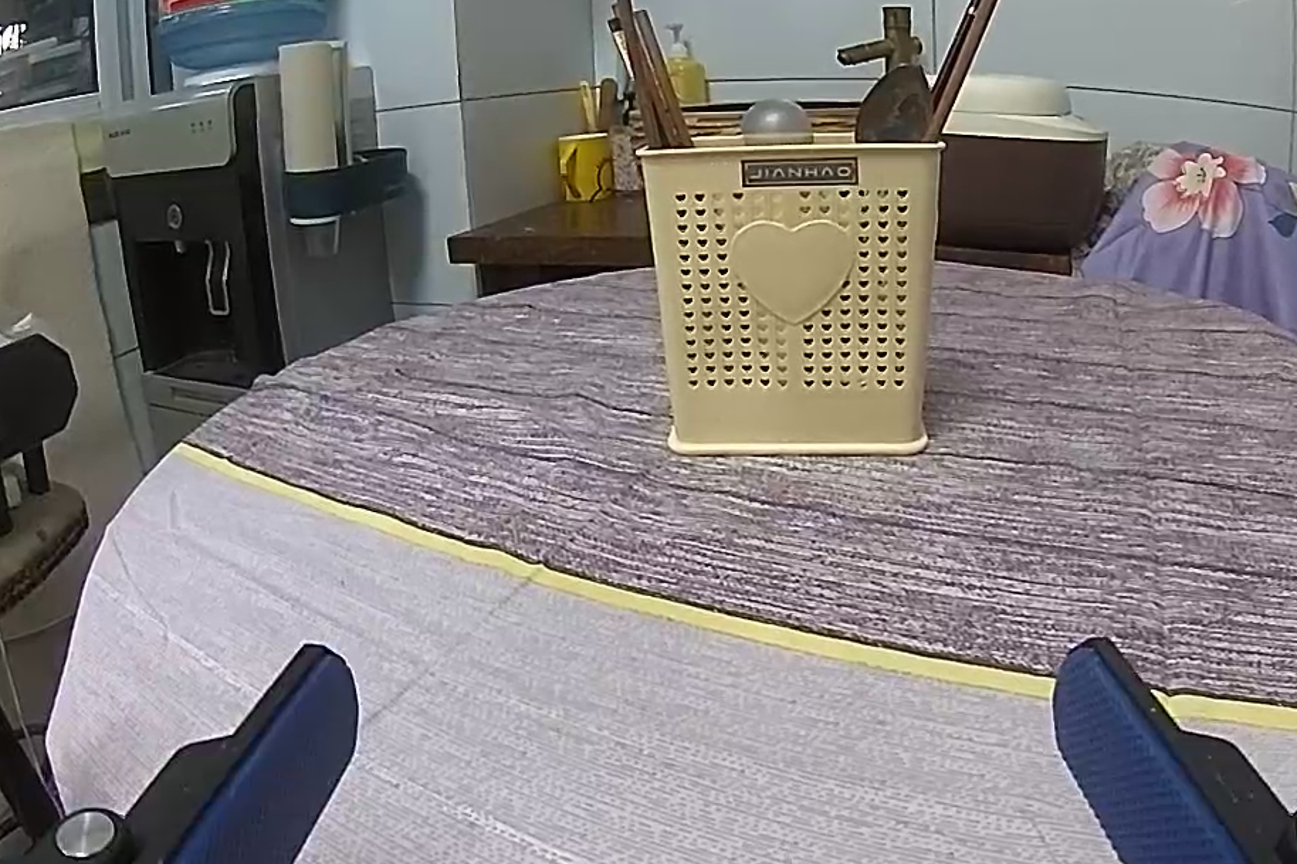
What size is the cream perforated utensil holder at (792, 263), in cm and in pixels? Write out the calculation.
True size: about 12.9 cm
Edges: (659, 297), (928, 297)
Size in pixels = 928 - 659 = 269 px
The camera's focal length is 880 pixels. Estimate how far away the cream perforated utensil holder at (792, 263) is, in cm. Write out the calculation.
Depth = focal length * true size / size in pixels = 880 * 12.9 / 269 = 42.2 cm
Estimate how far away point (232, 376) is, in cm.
108.6
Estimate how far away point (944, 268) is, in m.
0.790
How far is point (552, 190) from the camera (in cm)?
137.4
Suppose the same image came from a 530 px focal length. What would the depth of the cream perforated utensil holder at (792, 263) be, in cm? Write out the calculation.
Depth = focal length * true size / size in pixels = 530 * 12.9 / 269 = 25.4 cm
